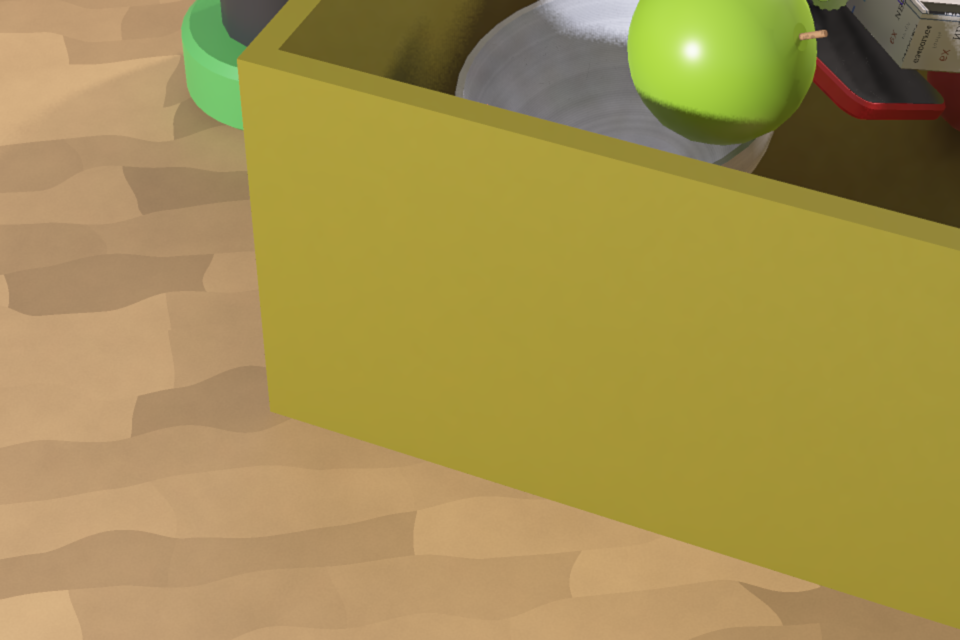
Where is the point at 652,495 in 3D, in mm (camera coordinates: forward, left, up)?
(883, -63, -65)

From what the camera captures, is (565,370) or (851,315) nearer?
(851,315)

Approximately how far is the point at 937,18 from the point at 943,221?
0.383 feet

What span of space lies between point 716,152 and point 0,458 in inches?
12.05

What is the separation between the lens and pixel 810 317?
79.6 centimetres

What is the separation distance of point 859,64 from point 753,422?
18.1cm

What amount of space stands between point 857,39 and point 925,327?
221 millimetres

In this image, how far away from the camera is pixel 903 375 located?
2.607 ft

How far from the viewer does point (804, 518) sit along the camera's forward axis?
0.857 meters

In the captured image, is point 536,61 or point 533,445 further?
point 536,61

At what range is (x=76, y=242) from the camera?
1.024 m

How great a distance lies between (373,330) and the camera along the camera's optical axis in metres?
0.891

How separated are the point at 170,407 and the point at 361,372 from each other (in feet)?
0.290

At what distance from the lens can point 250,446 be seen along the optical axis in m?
0.932

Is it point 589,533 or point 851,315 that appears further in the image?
point 589,533

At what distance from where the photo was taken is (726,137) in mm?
872

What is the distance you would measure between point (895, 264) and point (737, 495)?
133 mm

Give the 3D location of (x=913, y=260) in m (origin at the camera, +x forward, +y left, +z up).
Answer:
(0.762, -0.138, 0.019)

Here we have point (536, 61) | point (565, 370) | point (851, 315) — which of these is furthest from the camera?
point (536, 61)

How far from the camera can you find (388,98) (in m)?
0.815

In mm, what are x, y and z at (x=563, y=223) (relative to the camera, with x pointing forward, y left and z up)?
(816, -28, 33)

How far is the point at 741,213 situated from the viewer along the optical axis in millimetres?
780

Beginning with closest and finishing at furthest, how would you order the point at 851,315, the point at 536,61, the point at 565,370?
the point at 851,315 → the point at 565,370 → the point at 536,61
